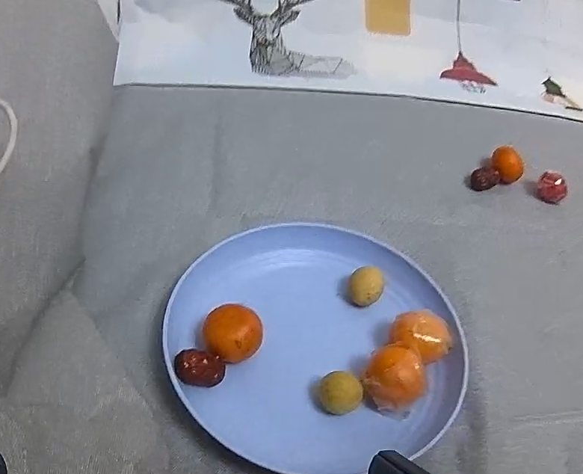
Pixel (383,49) and pixel (566,380): which of them is farther from the lens?
Pixel (383,49)
Pixel (461,72) and pixel (394,220): which of them is farther from the lens?
Pixel (461,72)
Pixel (539,259) and pixel (504,87): which of them is farther from the lens?
Pixel (504,87)
the depth at pixel (564,336)?
402 millimetres
Between pixel (383,49) and pixel (566,380), what's the distance?
464 millimetres
